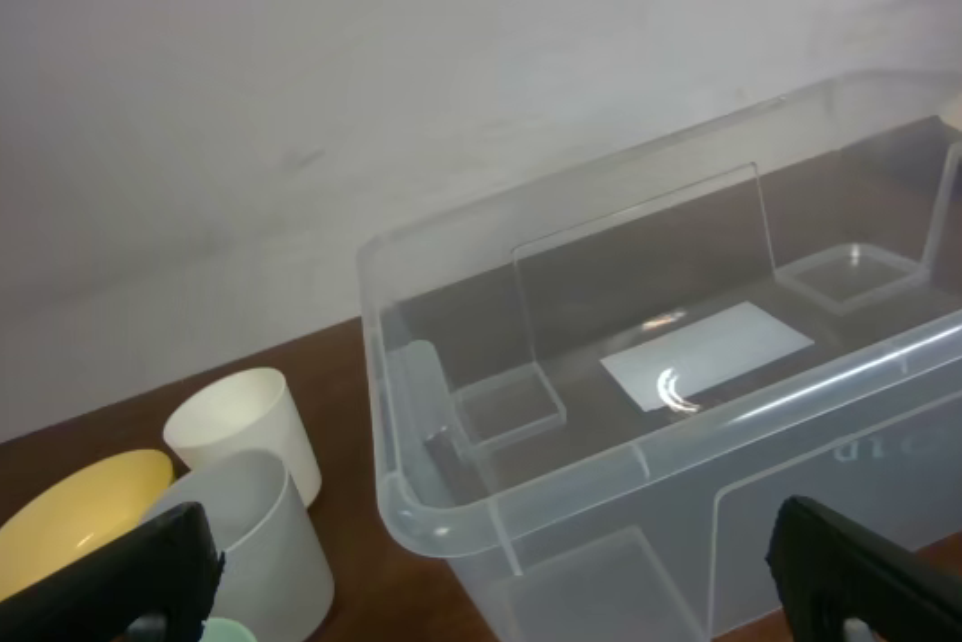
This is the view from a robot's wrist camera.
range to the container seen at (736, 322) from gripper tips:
37.1 cm
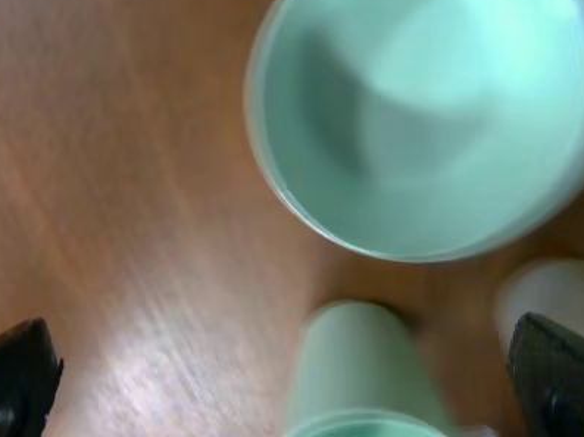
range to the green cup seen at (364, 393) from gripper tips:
9.5 cm
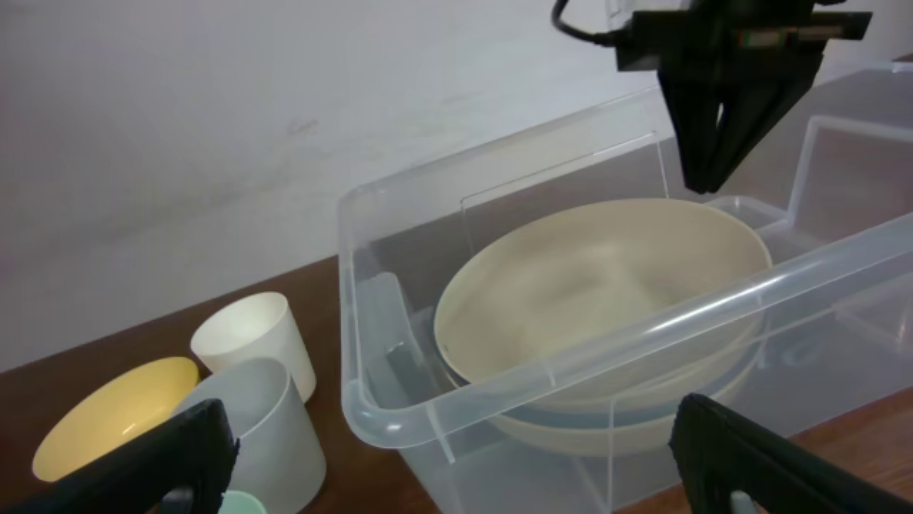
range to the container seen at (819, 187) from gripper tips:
41.1 cm
